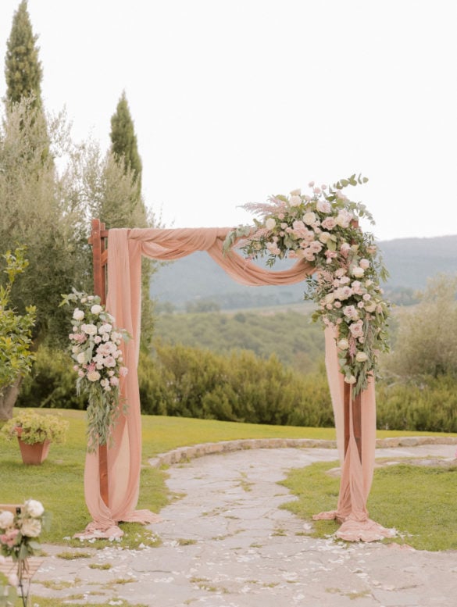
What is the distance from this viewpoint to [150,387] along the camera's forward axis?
17297mm

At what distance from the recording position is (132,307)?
720cm

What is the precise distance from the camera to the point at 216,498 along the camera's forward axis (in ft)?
28.1

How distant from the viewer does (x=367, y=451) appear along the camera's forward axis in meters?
6.82

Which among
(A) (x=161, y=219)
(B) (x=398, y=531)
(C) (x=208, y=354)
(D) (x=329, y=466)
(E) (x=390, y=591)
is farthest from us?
(C) (x=208, y=354)

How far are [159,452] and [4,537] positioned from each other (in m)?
8.06

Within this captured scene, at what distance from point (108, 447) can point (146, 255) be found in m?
1.88

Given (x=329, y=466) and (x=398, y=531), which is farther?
(x=329, y=466)

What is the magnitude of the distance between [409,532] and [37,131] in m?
9.72

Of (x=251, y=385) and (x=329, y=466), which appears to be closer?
(x=329, y=466)

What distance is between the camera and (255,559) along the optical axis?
237 inches

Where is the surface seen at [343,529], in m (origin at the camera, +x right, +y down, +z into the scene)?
(1.03, 2.03, 6.66)

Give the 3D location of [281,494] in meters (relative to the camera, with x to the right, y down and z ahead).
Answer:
(0.63, 2.26, 8.80)

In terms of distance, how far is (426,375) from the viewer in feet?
62.4

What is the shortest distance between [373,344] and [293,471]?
4.15 metres

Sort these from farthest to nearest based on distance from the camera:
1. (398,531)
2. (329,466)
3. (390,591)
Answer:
1. (329,466)
2. (398,531)
3. (390,591)

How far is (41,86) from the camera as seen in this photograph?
48.8 feet

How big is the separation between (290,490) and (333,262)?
347 cm

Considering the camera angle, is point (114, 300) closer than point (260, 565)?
No

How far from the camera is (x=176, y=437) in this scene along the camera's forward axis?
1298 centimetres

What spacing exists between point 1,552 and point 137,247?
13.5 feet

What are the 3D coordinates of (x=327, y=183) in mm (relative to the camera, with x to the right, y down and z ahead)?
(939, -1131, 7012)

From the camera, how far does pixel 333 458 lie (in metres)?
11.7
